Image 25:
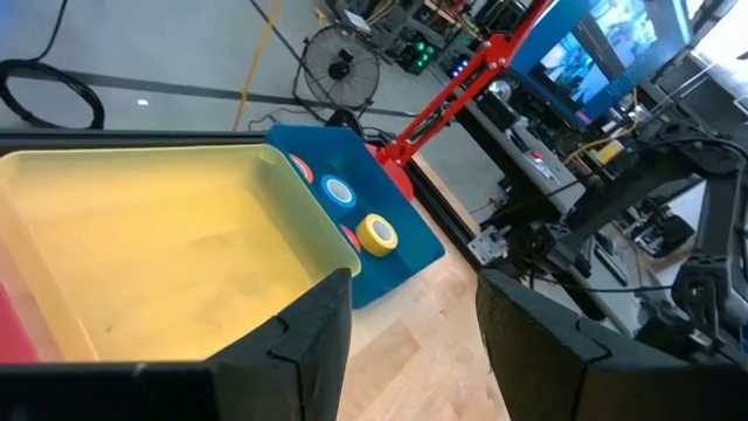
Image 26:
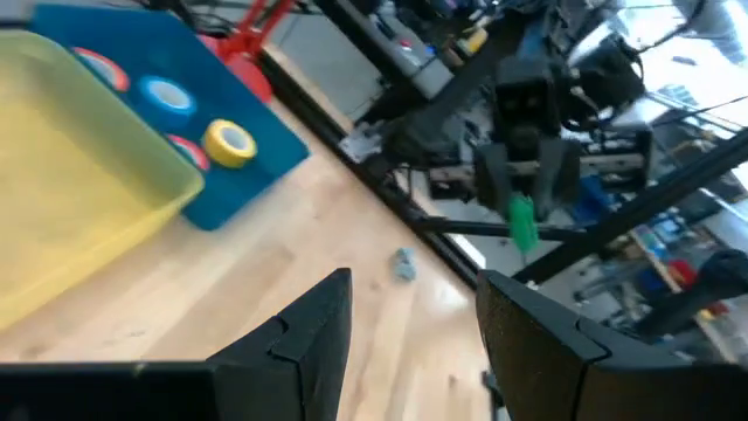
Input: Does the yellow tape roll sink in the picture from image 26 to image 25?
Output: yes
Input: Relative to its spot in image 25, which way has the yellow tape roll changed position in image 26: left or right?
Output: left
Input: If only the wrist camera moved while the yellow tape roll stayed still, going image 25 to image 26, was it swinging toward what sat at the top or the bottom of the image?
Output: the bottom
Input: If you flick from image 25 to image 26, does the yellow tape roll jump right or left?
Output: left
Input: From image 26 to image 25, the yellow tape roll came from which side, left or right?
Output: left
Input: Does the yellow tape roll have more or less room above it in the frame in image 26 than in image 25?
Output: less
